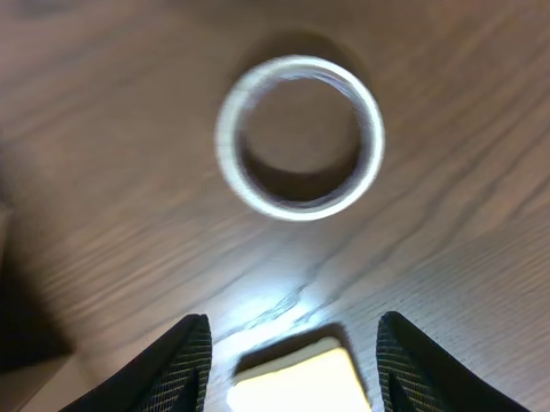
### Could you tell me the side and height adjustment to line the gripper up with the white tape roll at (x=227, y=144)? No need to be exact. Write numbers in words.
Thirty-nine millimetres left, thirteen millimetres up.

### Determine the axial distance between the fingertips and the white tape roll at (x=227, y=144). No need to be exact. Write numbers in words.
One hundred thirty-nine millimetres.

